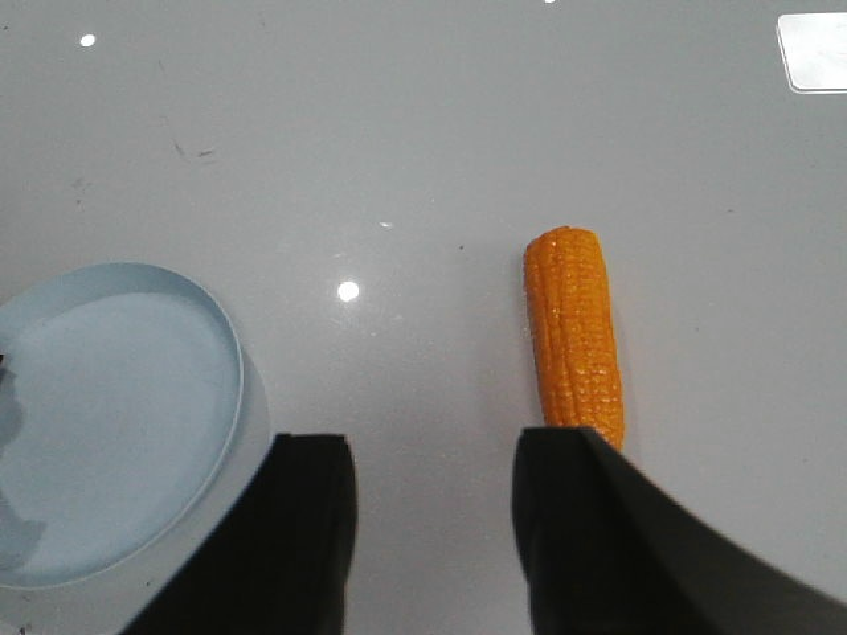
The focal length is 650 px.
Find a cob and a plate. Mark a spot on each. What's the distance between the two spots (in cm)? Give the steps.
Cob: at (573, 339), depth ≈ 32.2 cm
Plate: at (81, 409), depth ≈ 37.9 cm
Difference in the image plane ≈ 27.4 cm
Depth difference = 37.9 - 32.2 = 5.7 cm
Straight-line distance = √(difference in the image plane² + depth difference²) = √(27.4² + 5.7²) = 28.0 cm
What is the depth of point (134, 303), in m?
0.41
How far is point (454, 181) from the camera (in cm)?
42.9
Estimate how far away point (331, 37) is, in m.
0.51
